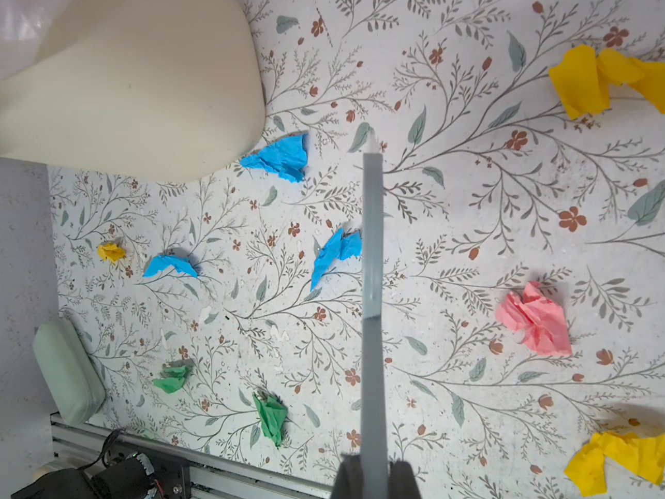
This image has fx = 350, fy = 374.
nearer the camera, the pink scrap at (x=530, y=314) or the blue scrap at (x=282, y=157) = pink scrap
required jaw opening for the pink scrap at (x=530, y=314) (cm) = 4.0
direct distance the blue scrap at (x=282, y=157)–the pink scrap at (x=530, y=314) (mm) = 300
